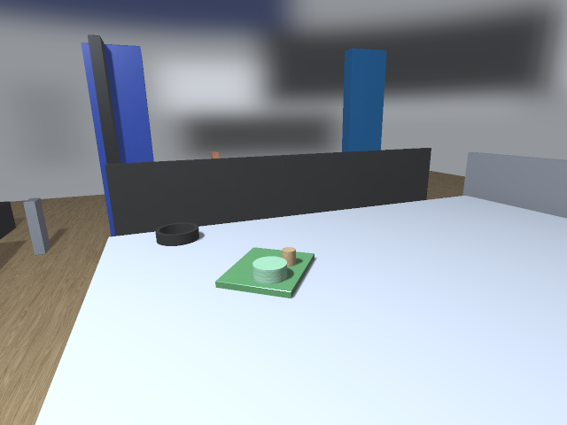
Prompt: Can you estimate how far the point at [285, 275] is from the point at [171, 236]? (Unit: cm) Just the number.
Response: 30

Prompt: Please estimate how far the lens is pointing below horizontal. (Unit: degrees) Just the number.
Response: 15

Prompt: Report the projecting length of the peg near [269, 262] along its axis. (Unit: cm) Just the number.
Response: 2

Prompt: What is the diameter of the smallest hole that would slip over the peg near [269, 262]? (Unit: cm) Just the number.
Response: 5

